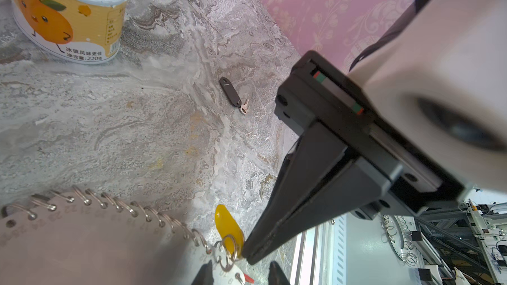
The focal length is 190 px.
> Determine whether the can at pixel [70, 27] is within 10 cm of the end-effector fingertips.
nope
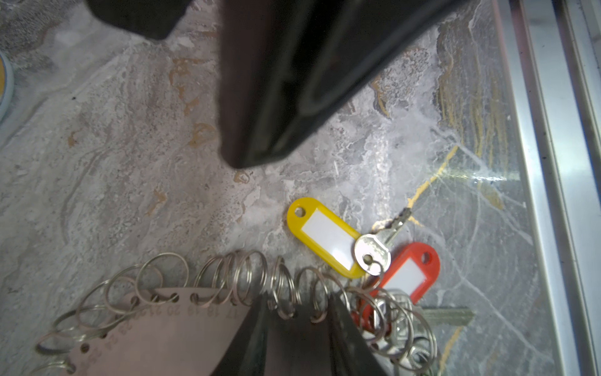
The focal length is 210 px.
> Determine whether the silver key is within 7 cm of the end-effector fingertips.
yep
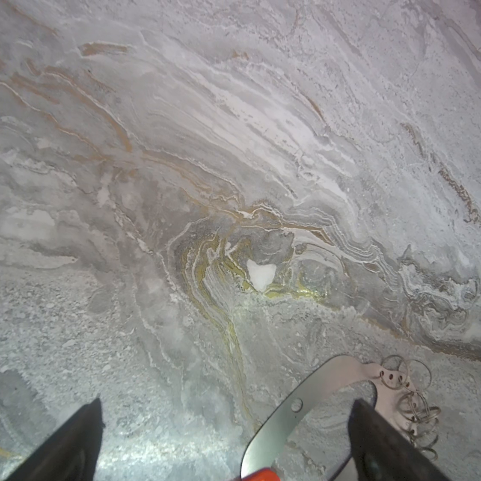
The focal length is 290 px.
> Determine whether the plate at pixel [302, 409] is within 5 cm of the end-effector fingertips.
nope
